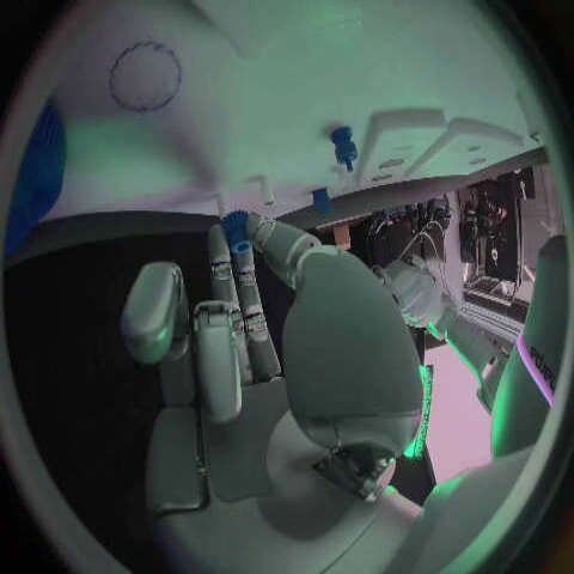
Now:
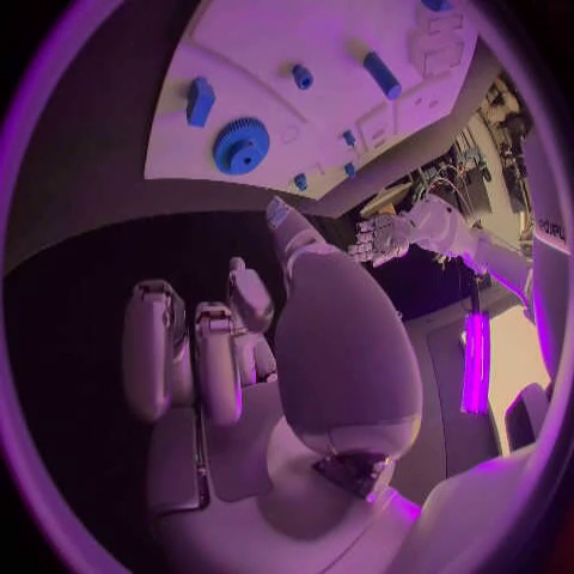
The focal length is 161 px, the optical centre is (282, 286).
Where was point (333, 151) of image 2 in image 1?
[299, 160]
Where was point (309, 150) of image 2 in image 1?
[239, 142]
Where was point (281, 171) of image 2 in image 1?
[171, 184]
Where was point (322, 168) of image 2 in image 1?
[272, 185]
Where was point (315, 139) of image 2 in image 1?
[257, 115]
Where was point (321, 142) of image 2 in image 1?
[274, 132]
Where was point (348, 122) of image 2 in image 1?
[358, 108]
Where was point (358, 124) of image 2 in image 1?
[375, 126]
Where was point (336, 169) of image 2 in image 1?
[298, 191]
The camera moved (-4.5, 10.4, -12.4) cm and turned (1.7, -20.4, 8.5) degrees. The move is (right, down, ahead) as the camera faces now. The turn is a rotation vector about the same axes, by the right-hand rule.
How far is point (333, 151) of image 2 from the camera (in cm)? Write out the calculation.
Same point in image 1: (299, 160)
Lens distortion: too large to triangulate
Depth by eye ≈ 22.8 cm
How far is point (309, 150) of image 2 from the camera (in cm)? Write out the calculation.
Same point in image 1: (239, 142)
Lens distortion: too large to triangulate
Depth by eye ≈ 20.7 cm
